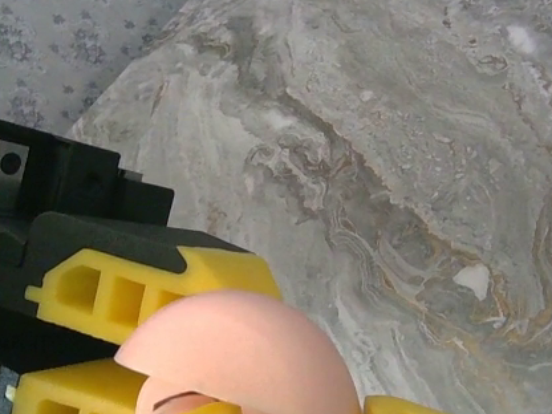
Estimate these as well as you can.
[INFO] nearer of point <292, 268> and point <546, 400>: point <546, 400>
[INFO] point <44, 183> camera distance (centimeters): 15.4
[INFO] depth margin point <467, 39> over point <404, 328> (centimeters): 8.7
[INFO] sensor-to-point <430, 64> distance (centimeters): 38.4
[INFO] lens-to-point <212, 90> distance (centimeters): 52.4
